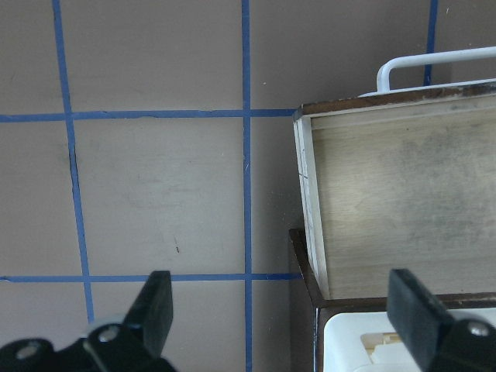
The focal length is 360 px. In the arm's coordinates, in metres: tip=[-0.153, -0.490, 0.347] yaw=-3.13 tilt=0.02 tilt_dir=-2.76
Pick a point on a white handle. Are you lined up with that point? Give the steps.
White handle: at (467, 54)
Going straight down, the gripper lands at: (262, 163)
Gap right in the image ≈ 0.190 m
Gap up in the image ≈ 0.120 m
Image right, in the arm's axes = (cos(yaw), sin(yaw)) = (cos(-3.13), sin(-3.13)) = (-1.000, -0.012)
Image up, in the arm's axes = (-sin(yaw), cos(yaw)) = (0.012, -1.000)
Move = gap right * image right + gap up * image up = 0.190 * (-1.000, -0.012) + 0.120 * (0.012, -1.000) = (-0.189, -0.122) m
New position = tip + move = (-0.153, -0.490) + (-0.189, -0.122) = (-0.342, -0.612) m
Distance to move = sqrt((-0.189)^2 + (-0.122)^2) = 0.225 m
Lined up (within 0.02 m)? 0.225 >= 0.02, so no
